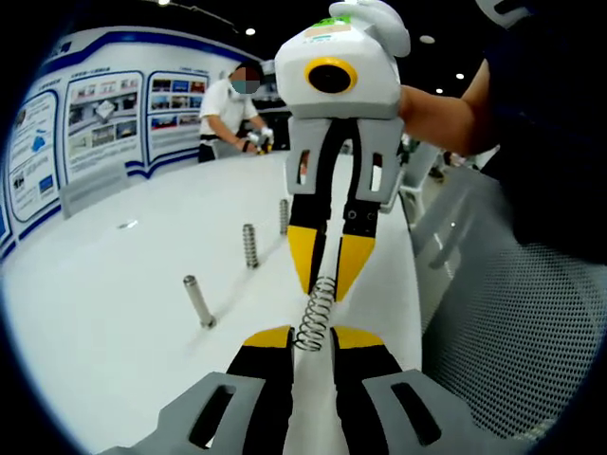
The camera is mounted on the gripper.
Q1. Work out which of the spot at pixel (160,323) and the spot at pixel (165,122) is closer to the camera. Use a full sentence.
A1. Between the spot at pixel (160,323) and the spot at pixel (165,122), the one closer to the camera is the spot at pixel (160,323).

Q2. Depth-wise, the spot at pixel (471,316) or the spot at pixel (406,302): which comes first? Use a full sentence.
A2. The spot at pixel (471,316) and the spot at pixel (406,302) differ in depth, and the closer of them is the spot at pixel (471,316).

Q3. Could you tell me how far apart the spot at pixel (176,344) and the spot at pixel (471,316) really are? I need it in millimetres. A rough figure will do. Use a full sentence.
A3. A straight line from the spot at pixel (176,344) to the spot at pixel (471,316) would be 283 millimeters long.

